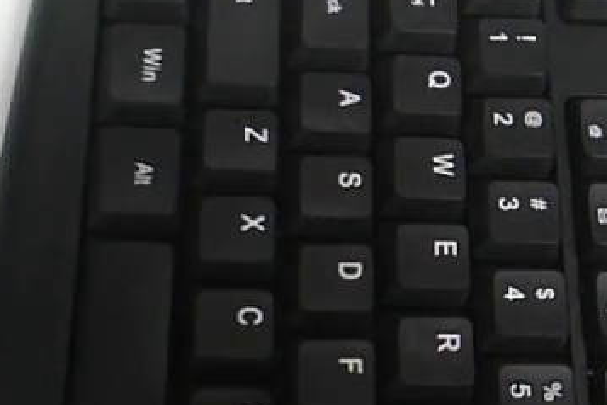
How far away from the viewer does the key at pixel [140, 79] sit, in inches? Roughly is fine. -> 7 inches
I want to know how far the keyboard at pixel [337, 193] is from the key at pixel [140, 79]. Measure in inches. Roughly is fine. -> 2 inches
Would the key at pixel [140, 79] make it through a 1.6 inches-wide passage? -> Yep
